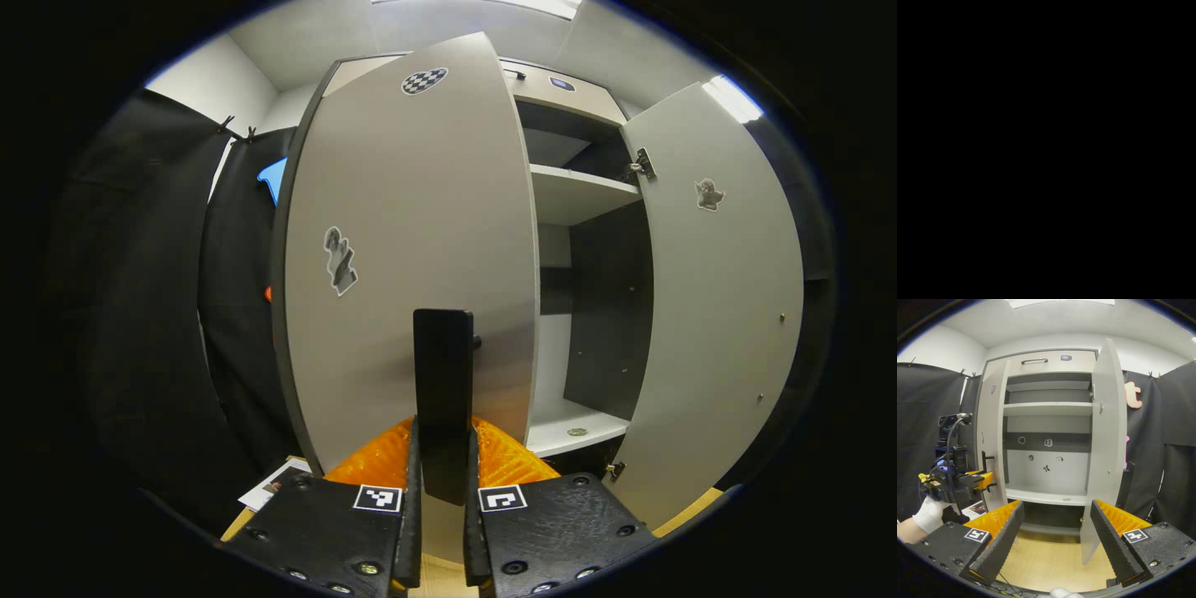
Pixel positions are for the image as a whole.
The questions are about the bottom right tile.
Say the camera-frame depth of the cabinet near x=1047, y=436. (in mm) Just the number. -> 821
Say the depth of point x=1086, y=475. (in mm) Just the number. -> 769
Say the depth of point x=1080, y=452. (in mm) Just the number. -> 792
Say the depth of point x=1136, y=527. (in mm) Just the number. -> 68
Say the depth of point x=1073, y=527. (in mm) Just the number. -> 626
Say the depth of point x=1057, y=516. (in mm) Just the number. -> 723
